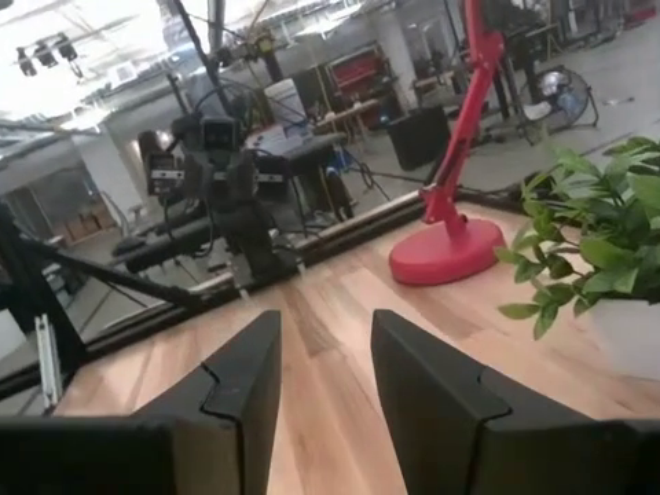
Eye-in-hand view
Query: Determine the axial distance between the fingertips and the plant. Use a full sentence.
Result: The axial distance from the jaws to the plant is 13.2 cm.
Query: Sideways distance, fingertips to the plant? Use a full sentence.
Result: In the left-right direction, the plant is displaced from the claw by 18.8 cm to the right.
